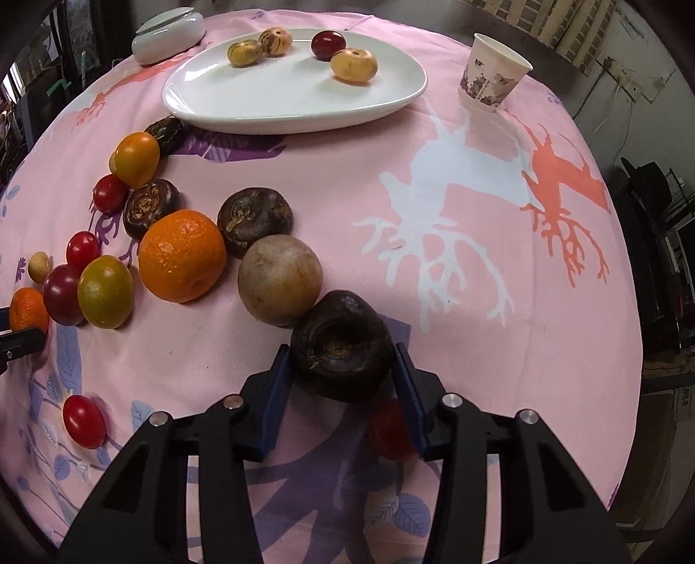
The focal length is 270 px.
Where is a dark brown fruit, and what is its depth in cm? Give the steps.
Position in the image: (341, 345)
Endpoints: (298, 321), (386, 374)
Apparent size = sqrt((386 - 298)^2 + (374 - 321)^2) = 103 px
Physical size ≈ 4.5 cm
Depth = focal length * physical size / apparent size = 270 * 4.5 / 103 = 11.8 cm
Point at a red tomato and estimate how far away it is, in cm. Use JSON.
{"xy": [387, 431], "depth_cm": 10.0}
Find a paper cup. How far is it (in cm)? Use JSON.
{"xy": [481, 81], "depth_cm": 19.8}
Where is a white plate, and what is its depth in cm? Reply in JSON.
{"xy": [293, 93], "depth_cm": 19.8}
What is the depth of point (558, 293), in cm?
14.7
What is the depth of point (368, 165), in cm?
17.5
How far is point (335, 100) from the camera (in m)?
0.197
